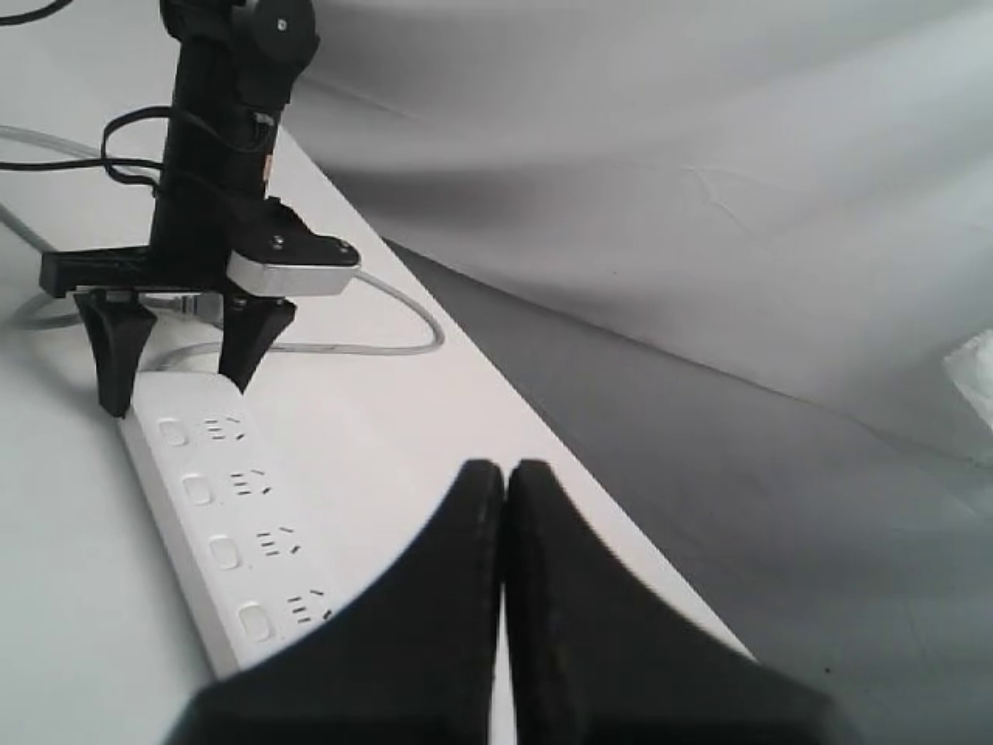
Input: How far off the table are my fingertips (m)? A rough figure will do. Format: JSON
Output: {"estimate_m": 0.28}
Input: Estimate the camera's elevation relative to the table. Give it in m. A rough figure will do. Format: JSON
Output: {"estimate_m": 0.36}
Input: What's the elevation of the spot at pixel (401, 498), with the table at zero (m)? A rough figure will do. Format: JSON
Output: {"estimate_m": 0.00}
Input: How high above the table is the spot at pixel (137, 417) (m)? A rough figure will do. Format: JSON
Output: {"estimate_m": 0.03}
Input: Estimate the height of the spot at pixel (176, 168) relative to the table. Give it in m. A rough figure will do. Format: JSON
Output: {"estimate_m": 0.15}
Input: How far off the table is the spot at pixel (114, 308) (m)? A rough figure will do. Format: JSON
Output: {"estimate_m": 0.08}
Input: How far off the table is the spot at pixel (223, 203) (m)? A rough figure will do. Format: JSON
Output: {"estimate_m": 0.15}
